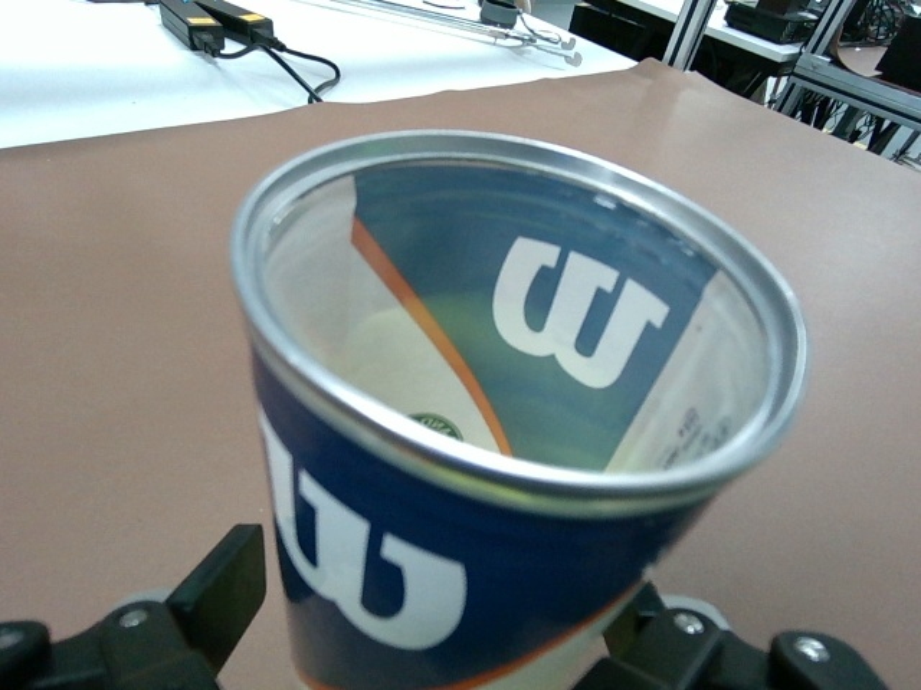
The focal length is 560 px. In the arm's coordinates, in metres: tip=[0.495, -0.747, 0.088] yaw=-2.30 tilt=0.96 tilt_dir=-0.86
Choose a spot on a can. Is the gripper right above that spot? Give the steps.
Can: pixel (504, 433)
Where the gripper would land: (399, 671)
Gap right in the image ≈ 0.015 m
Gap up in the image ≈ 0.022 m
Image right, in the arm's axes = (cos(yaw), sin(yaw)) = (cos(-2.30), sin(-2.30)) = (-0.666, -0.746)
Image up, in the arm's axes = (-sin(yaw), cos(yaw)) = (0.746, -0.666)
Move = gap right * image right + gap up * image up = 0.015 * (-0.666, -0.746) + 0.022 * (0.746, -0.666) = (0.006, -0.026) m
New position = tip + move = (0.495, -0.747) + (0.006, -0.026) = (0.501, -0.773) m
Distance to move = sqrt(0.006^2 + (-0.026)^2) = 0.027 m
Lined up (within 0.02 m)? 0.027 >= 0.02, so no
